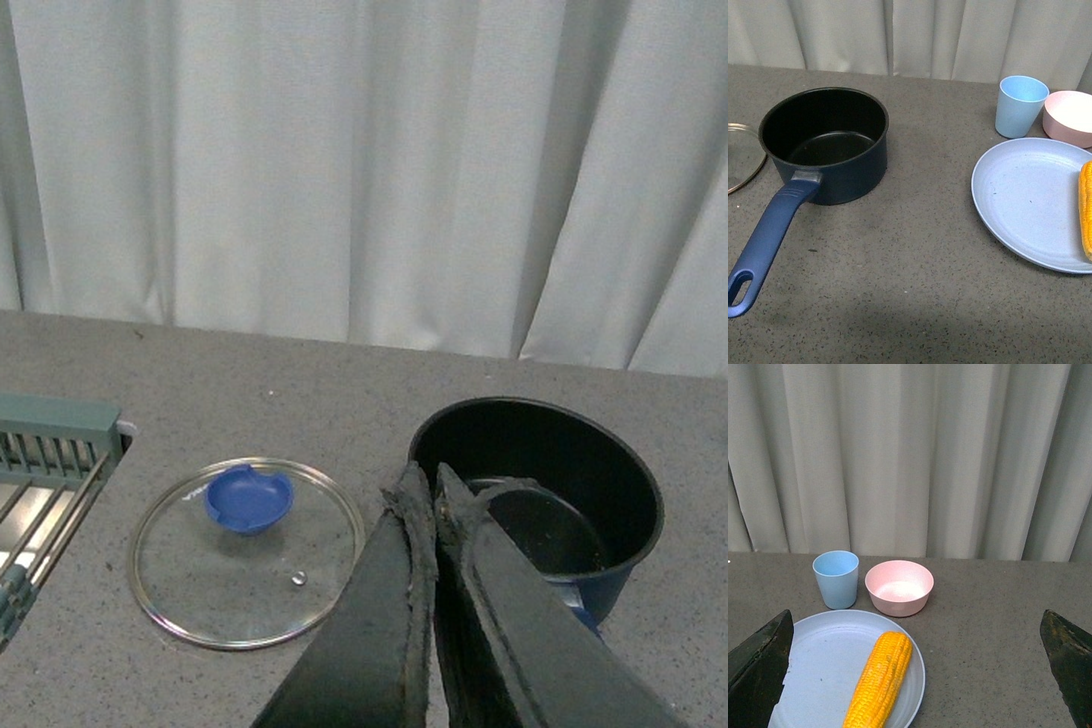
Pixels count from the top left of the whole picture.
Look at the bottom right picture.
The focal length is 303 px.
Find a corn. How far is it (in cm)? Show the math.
Position in the image: (879, 678)
Endpoints: (860, 675), (898, 690)
Apparent span = √((898 - 860)² + (690 - 675)²) = 41 px
Physical span ≈ 4.9 cm
Distance = focal length · physical span / apparent span = 303 · 4.9 / 41 = 36.2 cm
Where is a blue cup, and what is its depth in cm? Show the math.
Position in the image: (835, 578)
Endpoints: (816, 580), (858, 580)
Apparent span = 858 - 816 = 42 px
Physical span ≈ 6.9 cm
Distance = focal length · physical span / apparent span = 303 · 6.9 / 42 = 49.8 cm
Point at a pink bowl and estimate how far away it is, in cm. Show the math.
Position in the image: (899, 586)
Endpoints: (867, 588), (932, 588)
Apparent span = 932 - 867 = 65 px
Physical span ≈ 11.5 cm
Distance = focal length · physical span / apparent span = 303 · 11.5 / 65 = 53.6 cm
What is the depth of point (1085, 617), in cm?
51.1
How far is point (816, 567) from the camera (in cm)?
51.8
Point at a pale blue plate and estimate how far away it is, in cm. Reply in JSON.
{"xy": [817, 667], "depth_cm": 42.3}
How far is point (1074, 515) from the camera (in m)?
0.609
